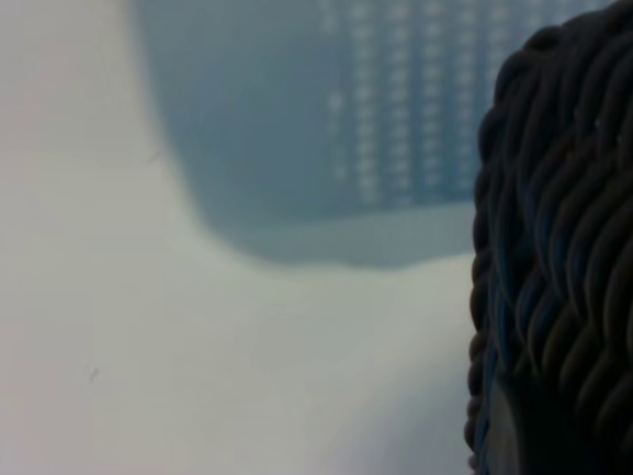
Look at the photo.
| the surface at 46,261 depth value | 20.0 cm |
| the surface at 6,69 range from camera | 16.2 cm |
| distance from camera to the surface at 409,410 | 31.9 cm |
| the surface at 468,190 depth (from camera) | 24.0 cm |
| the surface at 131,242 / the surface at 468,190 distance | 13.8 cm |
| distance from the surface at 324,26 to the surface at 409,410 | 21.9 cm |
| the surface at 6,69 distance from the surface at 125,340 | 11.4 cm |
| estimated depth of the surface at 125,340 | 23.1 cm |
